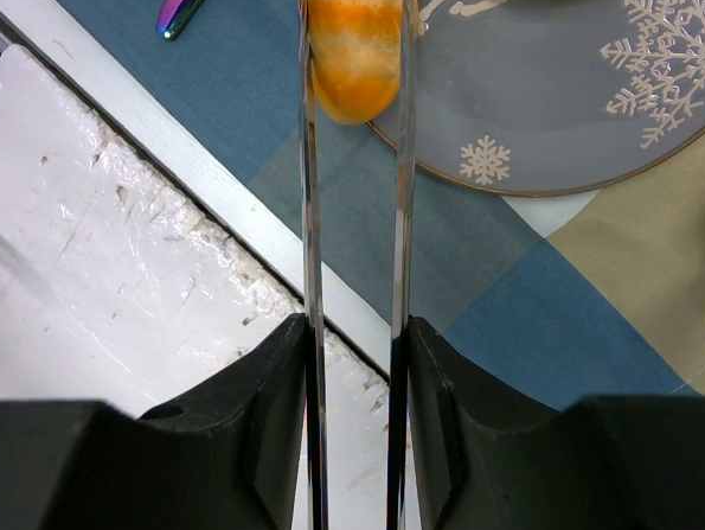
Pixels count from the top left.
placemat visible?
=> yep
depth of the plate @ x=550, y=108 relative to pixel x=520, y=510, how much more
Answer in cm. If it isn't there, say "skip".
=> around 17.2 centimetres
